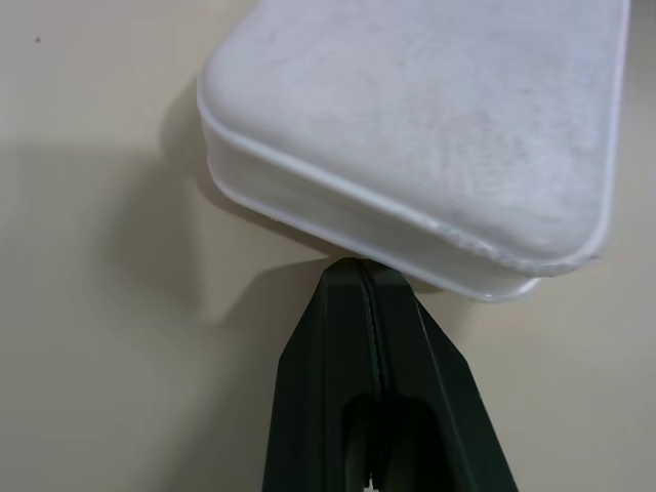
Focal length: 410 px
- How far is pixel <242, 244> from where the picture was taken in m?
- Around 0.095 meters
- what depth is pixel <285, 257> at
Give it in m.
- Around 0.095 meters
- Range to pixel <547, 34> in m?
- Around 0.090 meters
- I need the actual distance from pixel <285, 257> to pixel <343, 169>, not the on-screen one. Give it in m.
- Around 0.033 meters
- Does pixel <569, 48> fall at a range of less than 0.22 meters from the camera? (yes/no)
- Yes
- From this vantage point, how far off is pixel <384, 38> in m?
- Around 0.082 meters
